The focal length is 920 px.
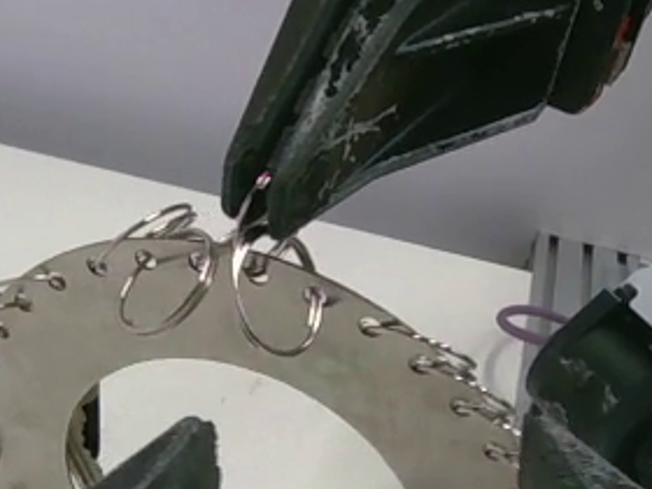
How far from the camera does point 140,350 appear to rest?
171 mm

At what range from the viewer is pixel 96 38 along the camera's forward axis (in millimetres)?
785

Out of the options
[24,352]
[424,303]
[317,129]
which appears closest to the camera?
[317,129]

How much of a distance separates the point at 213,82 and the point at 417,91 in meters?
0.620

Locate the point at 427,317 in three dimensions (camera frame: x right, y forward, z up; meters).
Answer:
(0.075, 0.666, -0.054)

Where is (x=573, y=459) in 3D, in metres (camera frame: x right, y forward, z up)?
(0.033, 0.117, -0.028)

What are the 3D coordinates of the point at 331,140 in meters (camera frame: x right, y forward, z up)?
(0.001, 0.154, 0.017)

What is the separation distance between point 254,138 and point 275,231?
0.016 m

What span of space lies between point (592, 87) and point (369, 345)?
0.267 ft

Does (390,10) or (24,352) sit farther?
(24,352)

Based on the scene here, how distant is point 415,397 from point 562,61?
0.081m

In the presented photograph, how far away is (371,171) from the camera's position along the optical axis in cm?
17.3

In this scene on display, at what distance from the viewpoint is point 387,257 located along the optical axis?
72.4 centimetres

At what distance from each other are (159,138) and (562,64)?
66.0 cm

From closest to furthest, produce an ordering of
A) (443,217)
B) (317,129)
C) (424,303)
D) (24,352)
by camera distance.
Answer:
1. (317,129)
2. (24,352)
3. (424,303)
4. (443,217)

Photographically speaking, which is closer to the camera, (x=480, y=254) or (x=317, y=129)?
(x=317, y=129)

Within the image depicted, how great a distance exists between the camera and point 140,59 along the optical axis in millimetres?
785

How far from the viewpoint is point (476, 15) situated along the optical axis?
175 mm

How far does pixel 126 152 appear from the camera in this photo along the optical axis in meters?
0.837

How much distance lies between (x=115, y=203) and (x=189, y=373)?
0.203 meters

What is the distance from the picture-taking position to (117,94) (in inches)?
31.82

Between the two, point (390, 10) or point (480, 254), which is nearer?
point (390, 10)

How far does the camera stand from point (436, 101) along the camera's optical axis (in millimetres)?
186
